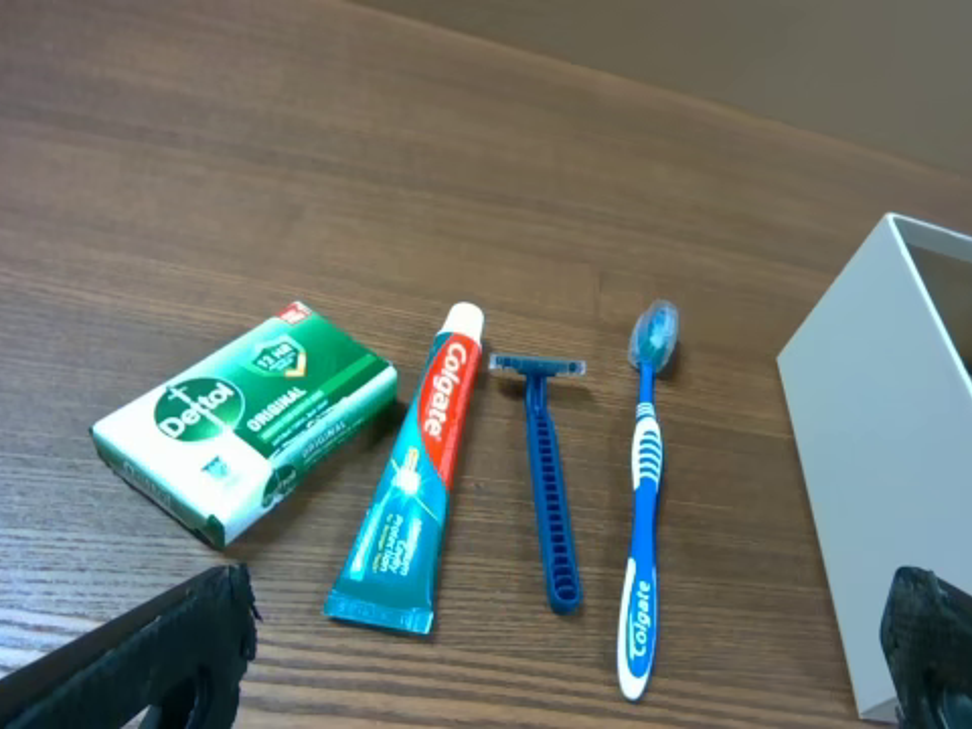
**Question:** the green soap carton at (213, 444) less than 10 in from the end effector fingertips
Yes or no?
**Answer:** yes

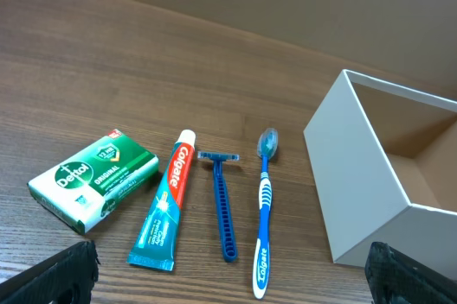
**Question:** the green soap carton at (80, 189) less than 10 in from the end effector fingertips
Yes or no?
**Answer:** yes

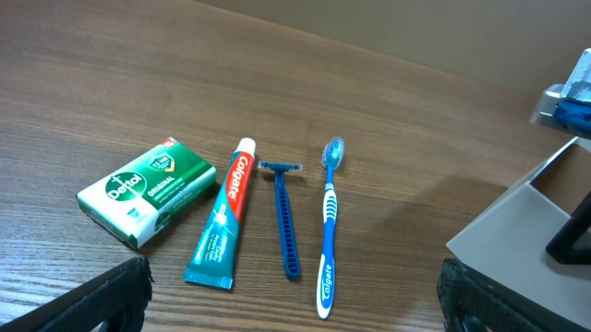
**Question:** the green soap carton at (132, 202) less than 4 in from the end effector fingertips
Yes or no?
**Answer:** no

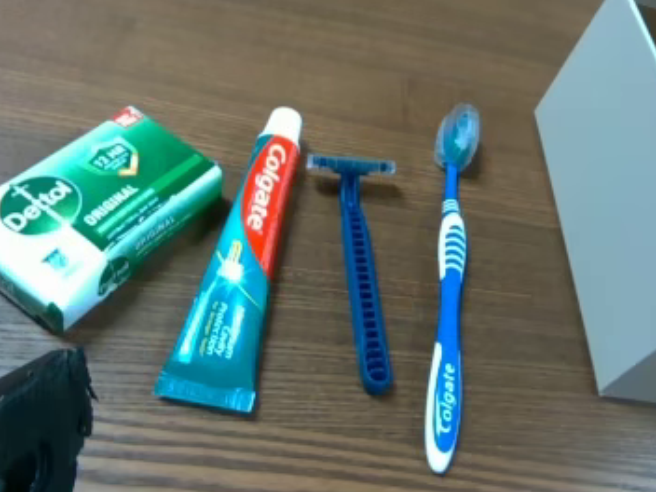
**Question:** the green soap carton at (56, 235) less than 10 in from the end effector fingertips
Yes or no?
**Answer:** yes

